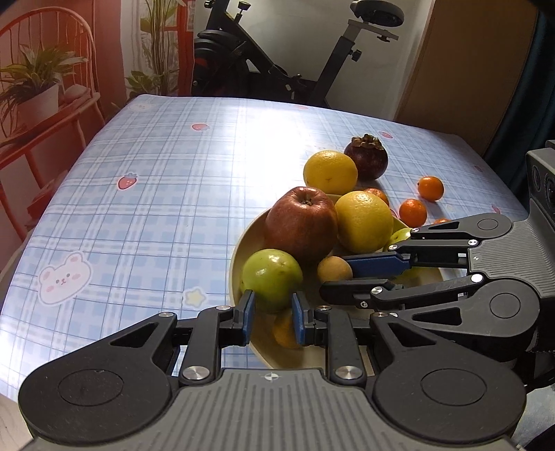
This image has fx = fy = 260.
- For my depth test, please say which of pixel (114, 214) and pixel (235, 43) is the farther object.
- Pixel (235, 43)
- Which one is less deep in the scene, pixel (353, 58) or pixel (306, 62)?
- Pixel (353, 58)
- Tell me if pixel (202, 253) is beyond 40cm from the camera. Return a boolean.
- False
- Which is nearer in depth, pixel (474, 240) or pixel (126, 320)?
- Pixel (474, 240)
